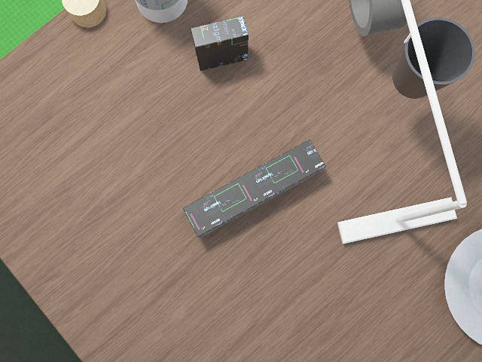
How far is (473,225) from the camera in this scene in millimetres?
736

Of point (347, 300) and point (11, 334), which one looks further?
point (11, 334)

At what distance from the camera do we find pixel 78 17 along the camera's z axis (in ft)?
2.456

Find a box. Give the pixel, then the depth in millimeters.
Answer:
[254, 188], 702 millimeters

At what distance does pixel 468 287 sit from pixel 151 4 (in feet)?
1.890

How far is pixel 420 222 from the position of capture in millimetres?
724

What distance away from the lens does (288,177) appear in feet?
2.310

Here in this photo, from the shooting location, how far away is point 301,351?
711 mm

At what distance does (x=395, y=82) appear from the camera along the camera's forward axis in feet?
2.103

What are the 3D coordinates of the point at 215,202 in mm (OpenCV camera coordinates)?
(-34, 28, 699)

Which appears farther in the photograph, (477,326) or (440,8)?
(440,8)

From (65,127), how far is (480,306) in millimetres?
623

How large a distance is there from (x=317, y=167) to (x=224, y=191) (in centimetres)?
12.8

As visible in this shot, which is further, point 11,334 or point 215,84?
point 11,334

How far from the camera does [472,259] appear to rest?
72.1 centimetres

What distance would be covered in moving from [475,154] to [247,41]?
35.7 cm

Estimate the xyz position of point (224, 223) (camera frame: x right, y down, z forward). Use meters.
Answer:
(-0.023, 0.057, 0.712)

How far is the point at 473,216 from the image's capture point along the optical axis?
0.737 meters
